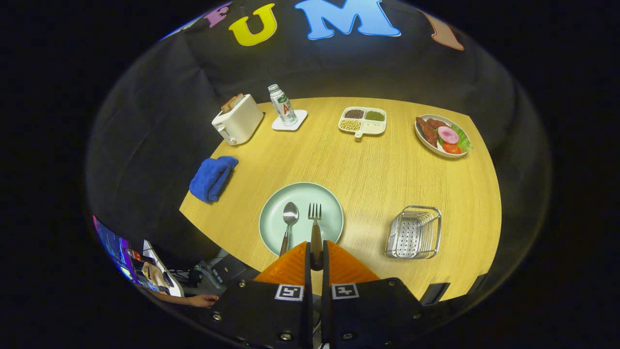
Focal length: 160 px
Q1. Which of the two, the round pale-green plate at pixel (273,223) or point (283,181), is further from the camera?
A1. I think point (283,181).

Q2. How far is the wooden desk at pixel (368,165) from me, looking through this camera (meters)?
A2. Looks like 0.396m.

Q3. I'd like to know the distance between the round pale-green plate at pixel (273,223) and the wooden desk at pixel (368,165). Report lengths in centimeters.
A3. 29.2cm or so.

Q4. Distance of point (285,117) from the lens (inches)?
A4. 21.7in, roughly.

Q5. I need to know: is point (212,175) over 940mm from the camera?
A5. No

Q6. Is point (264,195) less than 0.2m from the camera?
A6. No

